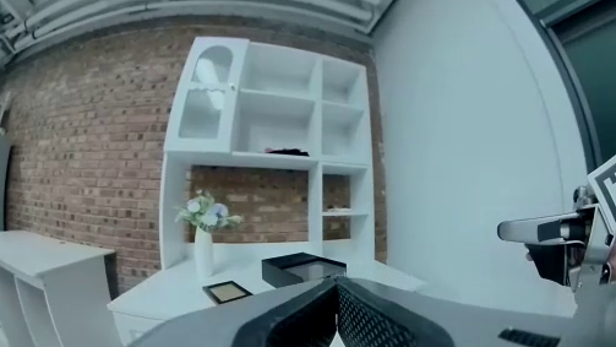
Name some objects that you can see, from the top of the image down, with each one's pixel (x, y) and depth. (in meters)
- white flower vase: [202, 250]; 0.600 m
- black box: [299, 267]; 0.622 m
- black picture frame: [276, 272]; 0.564 m

